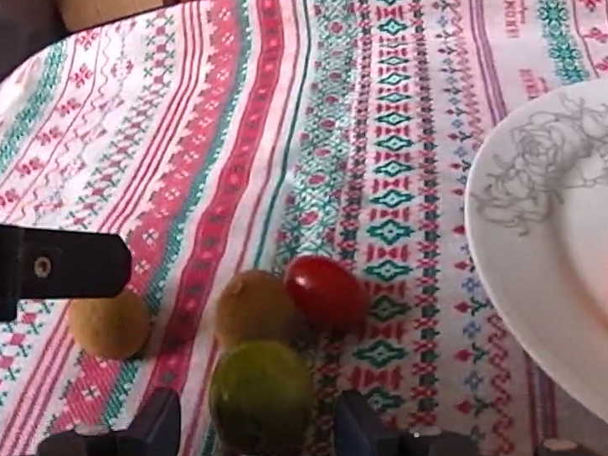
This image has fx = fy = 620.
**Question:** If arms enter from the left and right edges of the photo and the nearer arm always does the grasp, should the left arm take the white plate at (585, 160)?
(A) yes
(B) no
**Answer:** (B) no

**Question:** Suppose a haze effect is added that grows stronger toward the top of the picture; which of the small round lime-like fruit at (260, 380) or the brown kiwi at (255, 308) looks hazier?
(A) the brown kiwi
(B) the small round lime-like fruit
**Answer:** (A) the brown kiwi

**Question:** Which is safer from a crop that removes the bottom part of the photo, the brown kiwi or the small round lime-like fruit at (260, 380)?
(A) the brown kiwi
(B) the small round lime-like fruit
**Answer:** (A) the brown kiwi

